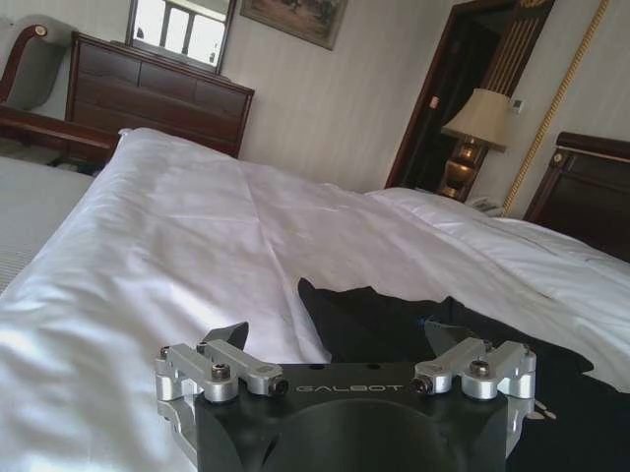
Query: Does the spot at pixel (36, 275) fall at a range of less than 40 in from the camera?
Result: Yes.
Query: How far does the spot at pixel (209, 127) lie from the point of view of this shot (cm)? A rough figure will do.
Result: Roughly 277 cm.
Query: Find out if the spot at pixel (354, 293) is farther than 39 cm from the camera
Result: Yes.
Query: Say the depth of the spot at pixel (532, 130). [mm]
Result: Roughly 2399 mm.
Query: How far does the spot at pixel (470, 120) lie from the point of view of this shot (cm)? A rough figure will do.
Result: Roughly 240 cm.
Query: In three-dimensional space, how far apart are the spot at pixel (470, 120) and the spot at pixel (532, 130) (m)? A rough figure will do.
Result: Roughly 0.39 m.
